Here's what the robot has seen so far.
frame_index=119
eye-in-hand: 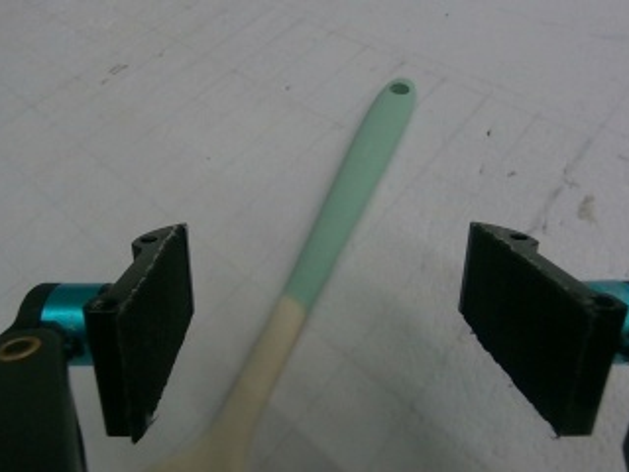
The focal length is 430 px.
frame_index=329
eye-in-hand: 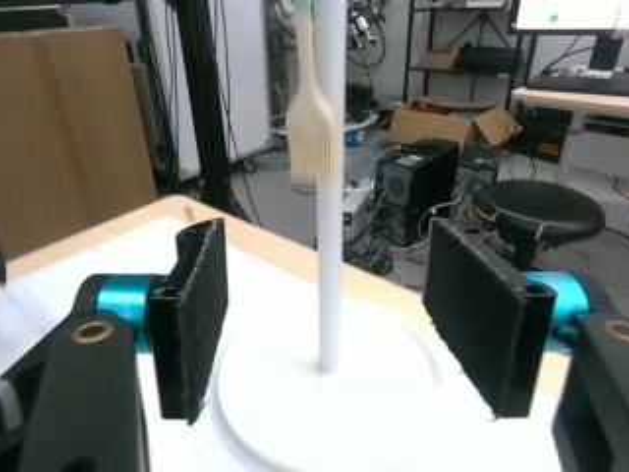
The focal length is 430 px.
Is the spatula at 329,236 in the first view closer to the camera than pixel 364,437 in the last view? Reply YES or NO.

YES.

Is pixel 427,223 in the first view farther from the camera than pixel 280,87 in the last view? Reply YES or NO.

NO.

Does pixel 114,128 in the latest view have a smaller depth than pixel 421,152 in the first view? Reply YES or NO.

NO.

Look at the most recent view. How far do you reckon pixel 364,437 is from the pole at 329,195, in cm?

18.9 cm.

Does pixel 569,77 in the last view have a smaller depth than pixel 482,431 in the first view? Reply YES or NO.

NO.

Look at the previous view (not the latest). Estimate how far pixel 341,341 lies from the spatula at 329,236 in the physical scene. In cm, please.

3.4 cm.

